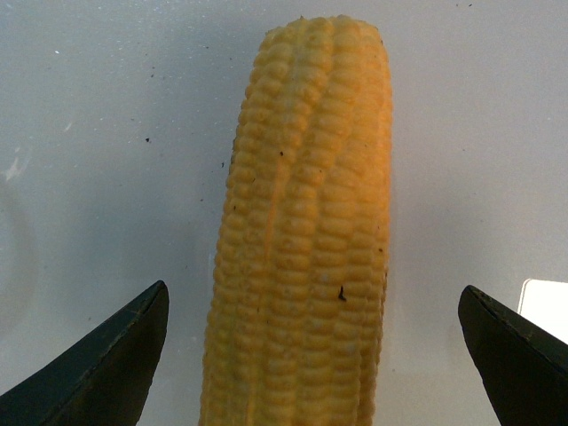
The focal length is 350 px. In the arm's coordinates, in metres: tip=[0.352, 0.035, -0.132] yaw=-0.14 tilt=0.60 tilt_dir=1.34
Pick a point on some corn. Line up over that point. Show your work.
Corn: at (302, 240)
Going straight down, the gripper lands at: (312, 296)
Offset right in the picture: about -0.005 m
Offset up in the picture: about 0.015 m
Picture right, in the arm's axes = (cos(yaw), sin(yaw)) = (cos(-0.14), sin(-0.14)) = (0.990, -0.140)
Picture up, in the arm's axes = (-sin(yaw), cos(yaw)) = (0.140, 0.990)
Move = offset right * picture right + offset up * picture up = -0.005 * (0.990, -0.140) + 0.015 * (0.140, 0.990) = (-0.003, 0.016) m
Target = tip + move = (0.352, 0.035) + (-0.003, 0.016) = (0.349, 0.051) m
Distance to move = sqrt((-0.003)^2 + 0.016^2) = 0.016 m
Lined up to begin with (within 0.02 m)? 0.016 < 0.02, so yes
